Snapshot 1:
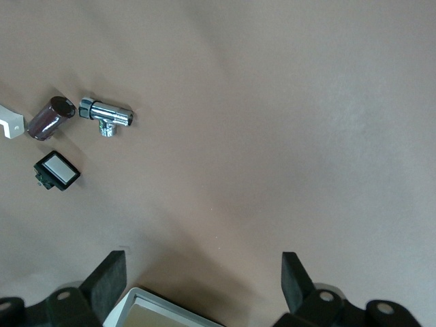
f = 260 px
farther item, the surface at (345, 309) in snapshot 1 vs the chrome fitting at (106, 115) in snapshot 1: chrome fitting at (106, 115) in snapshot 1
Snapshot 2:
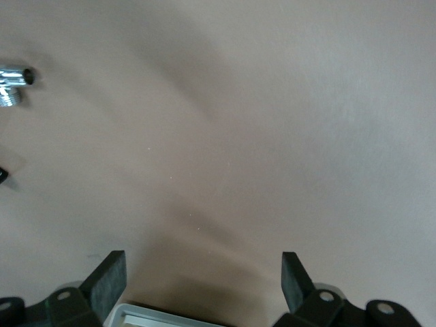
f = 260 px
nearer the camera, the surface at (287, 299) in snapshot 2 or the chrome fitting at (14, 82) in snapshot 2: surface at (287, 299) in snapshot 2
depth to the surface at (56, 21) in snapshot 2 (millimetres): 225
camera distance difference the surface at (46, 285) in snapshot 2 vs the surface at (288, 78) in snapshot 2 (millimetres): 198
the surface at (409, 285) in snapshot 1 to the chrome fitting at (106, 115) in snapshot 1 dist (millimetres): 504
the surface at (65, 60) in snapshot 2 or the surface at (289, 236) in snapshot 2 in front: surface at (65, 60) in snapshot 2
